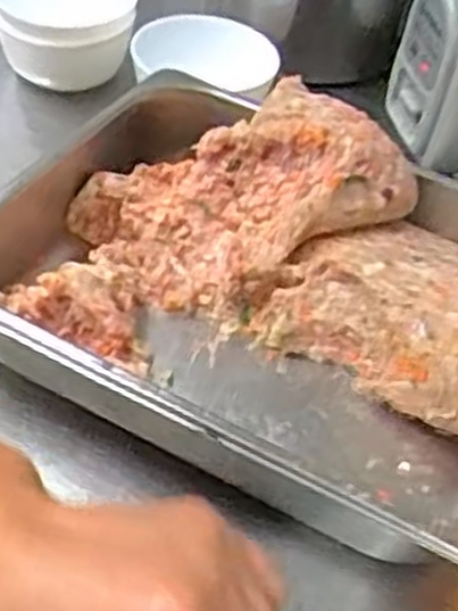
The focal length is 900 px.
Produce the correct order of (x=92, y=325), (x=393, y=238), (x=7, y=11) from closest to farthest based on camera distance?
(x=92, y=325), (x=393, y=238), (x=7, y=11)

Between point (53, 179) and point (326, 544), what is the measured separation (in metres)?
0.290

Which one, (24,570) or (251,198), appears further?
(251,198)

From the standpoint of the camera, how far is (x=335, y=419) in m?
0.497

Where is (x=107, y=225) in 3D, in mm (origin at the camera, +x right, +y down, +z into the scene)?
(-77, -50, 571)

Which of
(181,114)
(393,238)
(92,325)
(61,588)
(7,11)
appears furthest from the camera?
(7,11)

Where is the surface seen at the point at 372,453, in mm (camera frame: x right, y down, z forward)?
(77, 80, 484)

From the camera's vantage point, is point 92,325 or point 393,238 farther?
point 393,238

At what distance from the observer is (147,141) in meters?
0.605

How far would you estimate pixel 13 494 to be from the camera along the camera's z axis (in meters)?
0.300

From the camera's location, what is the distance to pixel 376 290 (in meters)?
0.508

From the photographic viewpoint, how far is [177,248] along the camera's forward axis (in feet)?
1.831

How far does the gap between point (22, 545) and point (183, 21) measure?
51.7cm

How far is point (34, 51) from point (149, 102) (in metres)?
0.117

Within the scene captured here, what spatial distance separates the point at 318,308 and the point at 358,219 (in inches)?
2.33

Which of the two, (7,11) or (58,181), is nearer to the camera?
(58,181)

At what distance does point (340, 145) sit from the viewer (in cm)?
53.7

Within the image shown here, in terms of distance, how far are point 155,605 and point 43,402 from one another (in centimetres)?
24.2

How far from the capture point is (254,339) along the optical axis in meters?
0.534

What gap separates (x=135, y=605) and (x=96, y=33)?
0.485 m

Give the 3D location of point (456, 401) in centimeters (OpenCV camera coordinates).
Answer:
(11.9, 5.0, 47.2)

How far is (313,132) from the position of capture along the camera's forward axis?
1.821ft

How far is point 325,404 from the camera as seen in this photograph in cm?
50.5
